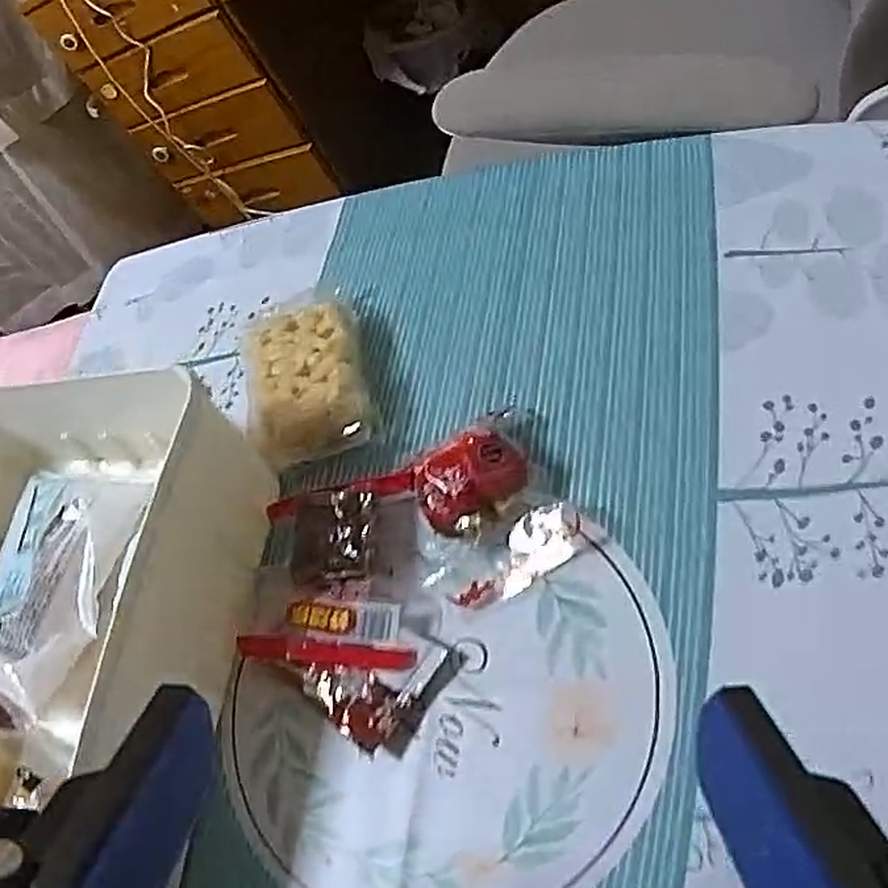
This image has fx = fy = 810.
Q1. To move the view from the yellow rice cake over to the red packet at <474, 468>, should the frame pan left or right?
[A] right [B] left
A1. A

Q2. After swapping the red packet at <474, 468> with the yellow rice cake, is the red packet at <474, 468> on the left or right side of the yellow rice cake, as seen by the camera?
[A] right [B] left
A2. B

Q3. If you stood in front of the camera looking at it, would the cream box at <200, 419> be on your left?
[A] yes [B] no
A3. B

